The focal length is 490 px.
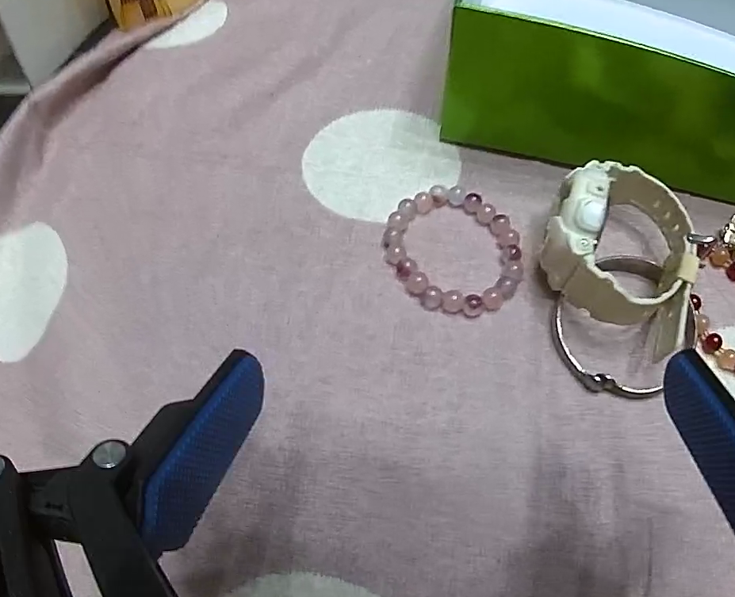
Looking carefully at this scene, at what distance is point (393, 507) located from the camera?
0.15m

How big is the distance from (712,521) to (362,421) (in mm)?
132

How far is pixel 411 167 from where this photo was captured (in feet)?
0.69

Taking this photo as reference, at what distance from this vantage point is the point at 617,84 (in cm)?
15.9

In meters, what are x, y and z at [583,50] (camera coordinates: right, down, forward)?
(0.079, -0.091, 0.150)

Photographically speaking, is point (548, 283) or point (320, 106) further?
point (320, 106)

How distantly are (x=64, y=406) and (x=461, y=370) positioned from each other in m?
0.15

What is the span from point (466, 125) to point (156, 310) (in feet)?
0.51

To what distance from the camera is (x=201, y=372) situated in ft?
0.56

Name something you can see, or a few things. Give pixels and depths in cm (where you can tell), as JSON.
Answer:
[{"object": "pink bead bracelet", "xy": [454, 262]}, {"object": "red bead bracelet", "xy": [728, 342]}, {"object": "open green box", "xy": [621, 99], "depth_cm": 16.4}, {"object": "silver bangle", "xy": [589, 369]}, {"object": "cream watch", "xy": [613, 258], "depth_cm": 17.5}]

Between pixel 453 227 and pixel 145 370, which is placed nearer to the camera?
pixel 145 370

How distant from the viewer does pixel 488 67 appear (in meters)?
0.17

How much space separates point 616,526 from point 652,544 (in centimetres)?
1.6

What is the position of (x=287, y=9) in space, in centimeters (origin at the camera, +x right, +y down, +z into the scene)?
(-6.1, -18.6, 27.9)

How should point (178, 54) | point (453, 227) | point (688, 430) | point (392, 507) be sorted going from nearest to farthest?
point (688, 430)
point (392, 507)
point (453, 227)
point (178, 54)

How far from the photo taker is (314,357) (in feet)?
0.57

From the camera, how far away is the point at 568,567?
13.4cm

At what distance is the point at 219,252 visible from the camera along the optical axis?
0.637 ft
